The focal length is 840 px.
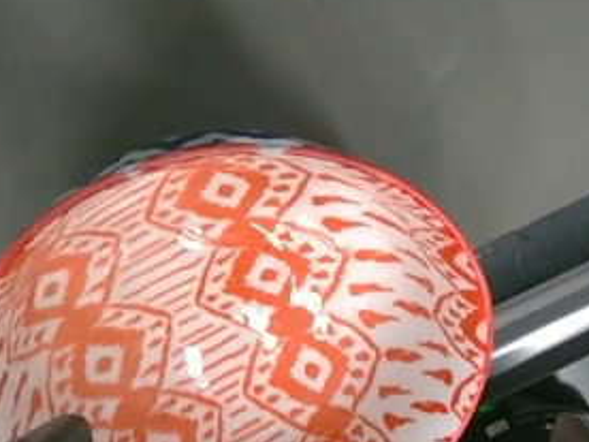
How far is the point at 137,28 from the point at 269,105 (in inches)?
1.44

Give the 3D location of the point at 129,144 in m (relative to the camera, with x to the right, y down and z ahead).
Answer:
(-0.040, -0.018, 0.211)

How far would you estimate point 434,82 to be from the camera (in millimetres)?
220

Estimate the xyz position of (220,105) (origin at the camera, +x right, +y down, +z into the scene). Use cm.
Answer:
(-1.8, -2.8, 21.1)

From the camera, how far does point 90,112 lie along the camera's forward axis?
0.673 feet

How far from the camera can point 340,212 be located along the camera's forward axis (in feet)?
0.546

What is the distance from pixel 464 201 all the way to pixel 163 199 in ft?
0.350

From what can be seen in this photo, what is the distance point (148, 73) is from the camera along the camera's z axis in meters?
0.204

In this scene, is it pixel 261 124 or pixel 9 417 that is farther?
pixel 261 124

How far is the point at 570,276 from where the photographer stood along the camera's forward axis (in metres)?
0.275

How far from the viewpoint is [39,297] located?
161mm

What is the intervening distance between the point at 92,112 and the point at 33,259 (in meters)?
0.056

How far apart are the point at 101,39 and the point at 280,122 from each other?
0.047 meters

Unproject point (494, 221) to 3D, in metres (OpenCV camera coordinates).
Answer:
(0.058, 0.000, 0.243)

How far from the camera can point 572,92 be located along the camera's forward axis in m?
0.230

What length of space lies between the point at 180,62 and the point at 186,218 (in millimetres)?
56

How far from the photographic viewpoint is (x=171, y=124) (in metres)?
0.211

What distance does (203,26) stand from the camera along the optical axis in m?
0.202

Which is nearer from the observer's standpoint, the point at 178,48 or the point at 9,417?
the point at 9,417
